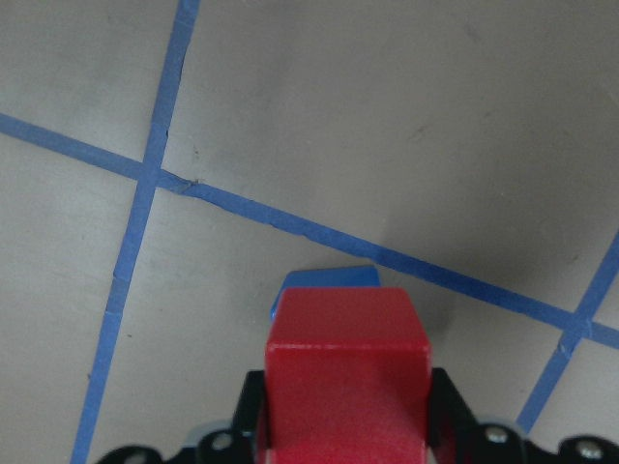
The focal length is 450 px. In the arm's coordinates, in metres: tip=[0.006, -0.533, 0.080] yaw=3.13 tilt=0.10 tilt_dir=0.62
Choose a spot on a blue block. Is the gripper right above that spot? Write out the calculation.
Blue block: at (362, 275)
Where the gripper would land: (344, 393)
Offset right in the image: about 0.009 m
Offset up in the image: about 0.023 m
Image right, in the arm's axes = (cos(yaw), sin(yaw)) = (cos(3.13), sin(3.13)) = (-1.000, 0.012)
Image up, in the arm's axes = (-sin(yaw), cos(yaw)) = (-0.012, -1.000)
Move = offset right * image right + offset up * image up = 0.009 * (-1.000, 0.012) + 0.023 * (-0.012, -1.000) = (-0.009, -0.023) m
Goal = tip + move = (0.006, -0.533) + (-0.009, -0.023) = (-0.003, -0.556) m
Distance to move = sqrt((-0.009)^2 + (-0.023)^2) = 0.025 m
Lined up (within 0.02 m)? 0.025 >= 0.02, so no
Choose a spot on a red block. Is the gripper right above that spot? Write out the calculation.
Red block: at (349, 367)
Where the gripper would land: (344, 393)
Offset right in the image: about 0.003 m
Offset up in the image: about 0.019 m
Image right, in the arm's axes = (cos(yaw), sin(yaw)) = (cos(3.13), sin(3.13)) = (-1.000, 0.012)
Image up, in the arm's axes = (-sin(yaw), cos(yaw)) = (-0.012, -1.000)
Move = offset right * image right + offset up * image up = 0.003 * (-1.000, 0.012) + 0.019 * (-0.012, -1.000) = (-0.003, -0.019) m
Goal = tip + move = (0.006, -0.533) + (-0.003, -0.019) = (0.003, -0.552) m
Distance to move = sqrt((-0.003)^2 + (-0.019)^2) = 0.019 m
Lined up (within 0.02 m)? 0.019 < 0.02, so yes
